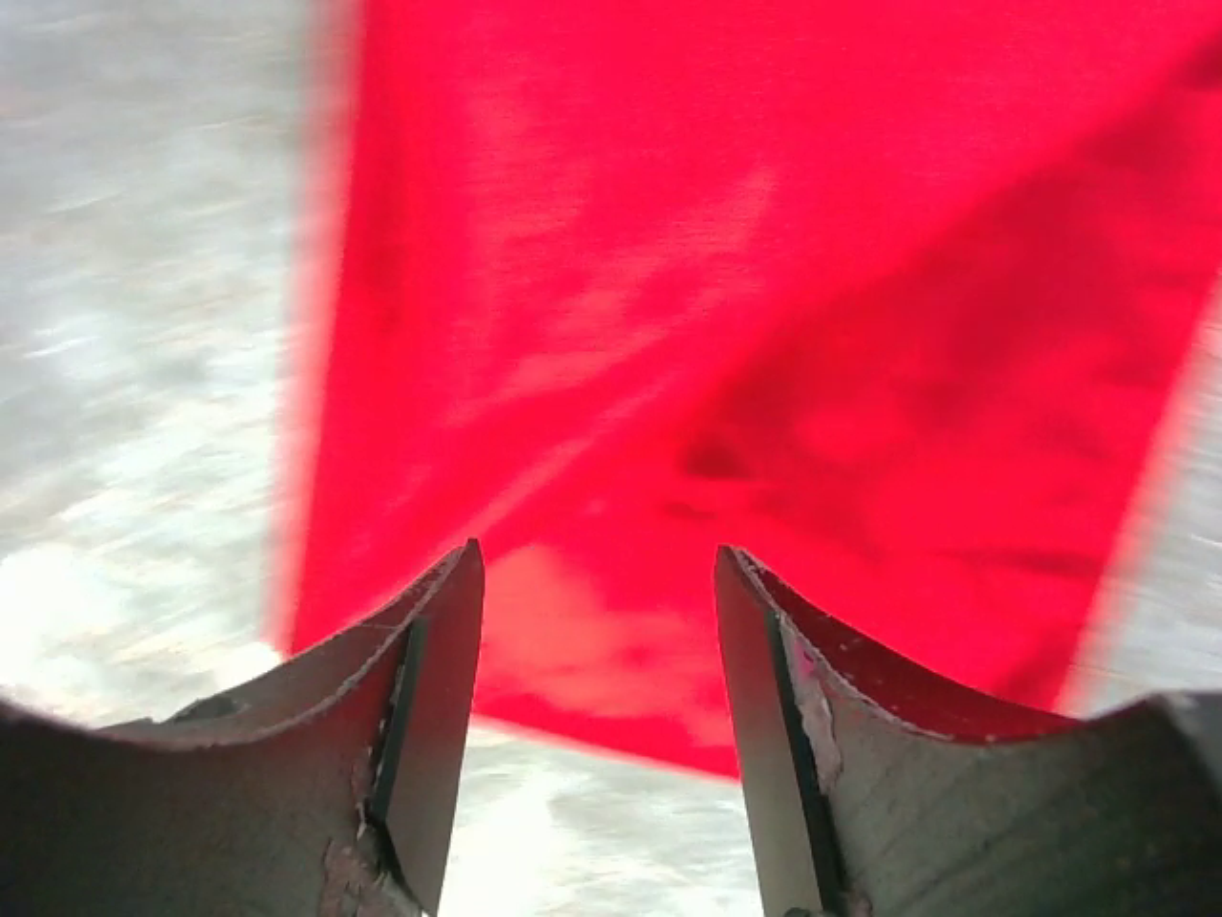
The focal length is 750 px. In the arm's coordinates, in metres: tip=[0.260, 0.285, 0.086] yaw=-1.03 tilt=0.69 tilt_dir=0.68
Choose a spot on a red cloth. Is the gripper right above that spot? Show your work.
Red cloth: pixel (829, 287)
Going straight down, the gripper lands at: (627, 488)
Error right in the picture ≈ 0.055 m
Error up in the picture ≈ 0.056 m
Picture right, in the arm's axes = (cos(yaw), sin(yaw)) = (cos(-1.03), sin(-1.03)) = (0.515, -0.857)
Picture up, in the arm's axes = (-sin(yaw), cos(yaw)) = (0.857, 0.515)
Move = error right × picture right + error up × picture up = 0.055 × (0.515, -0.857) + 0.056 × (0.857, 0.515) = (0.076, -0.018) m
New position = tip + move = (0.260, 0.285) + (0.076, -0.018) = (0.336, 0.267) m
Length of the move = √(0.076² + (-0.018)²) = 0.078 m
Lined up (within 0.02 m)? 0.078 ≥ 0.02, so no
